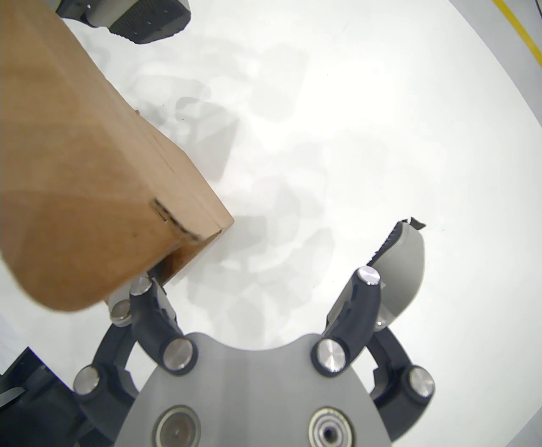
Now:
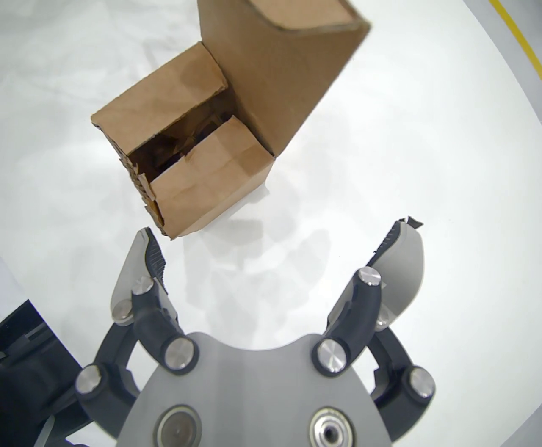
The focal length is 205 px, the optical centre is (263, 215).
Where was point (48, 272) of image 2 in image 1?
[48, 325]
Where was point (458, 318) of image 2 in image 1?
[462, 325]
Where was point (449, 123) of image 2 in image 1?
[437, 127]
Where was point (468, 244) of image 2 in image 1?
[467, 249]
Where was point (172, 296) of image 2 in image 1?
hidden
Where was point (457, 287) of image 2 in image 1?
[458, 294]
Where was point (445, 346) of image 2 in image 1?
[451, 353]
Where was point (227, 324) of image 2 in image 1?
hidden
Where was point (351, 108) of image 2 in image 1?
[331, 126]
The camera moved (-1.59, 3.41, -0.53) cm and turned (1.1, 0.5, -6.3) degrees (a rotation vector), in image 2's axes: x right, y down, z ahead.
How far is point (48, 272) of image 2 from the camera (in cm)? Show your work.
In image 1: (48, 325)
Lens distortion: too large to triangulate
Depth by eye ≈ 19.3 cm
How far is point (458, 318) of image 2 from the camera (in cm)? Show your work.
In image 1: (462, 325)
Lens distortion: too large to triangulate
Depth by eye ≈ 21.8 cm
